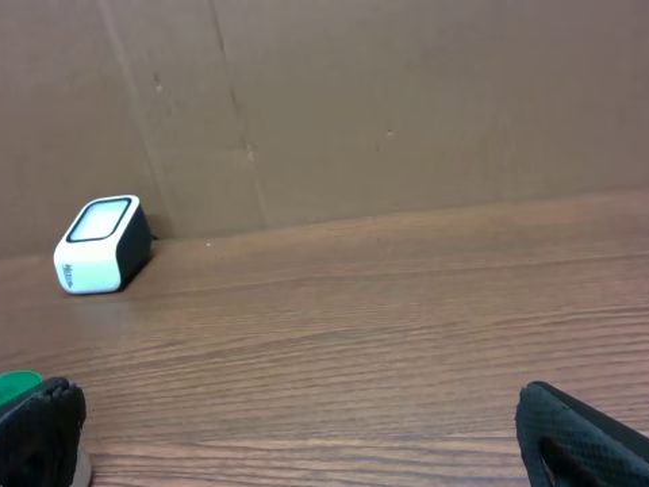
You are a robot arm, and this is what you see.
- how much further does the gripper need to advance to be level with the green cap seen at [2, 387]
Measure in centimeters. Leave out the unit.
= 14.3
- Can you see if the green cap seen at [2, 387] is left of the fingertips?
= yes
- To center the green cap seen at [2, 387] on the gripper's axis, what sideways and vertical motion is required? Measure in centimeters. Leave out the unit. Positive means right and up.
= [-19.9, -13.1]
